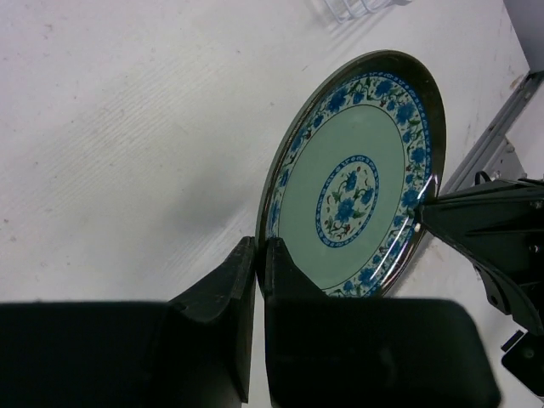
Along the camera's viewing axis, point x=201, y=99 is 0.331 m out.
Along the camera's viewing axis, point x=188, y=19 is 0.320 m out.
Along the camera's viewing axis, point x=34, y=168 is 0.272 m out.
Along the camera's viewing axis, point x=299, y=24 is 0.375 m out.
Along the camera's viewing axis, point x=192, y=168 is 0.331 m out.
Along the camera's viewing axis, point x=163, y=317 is 0.040 m out.
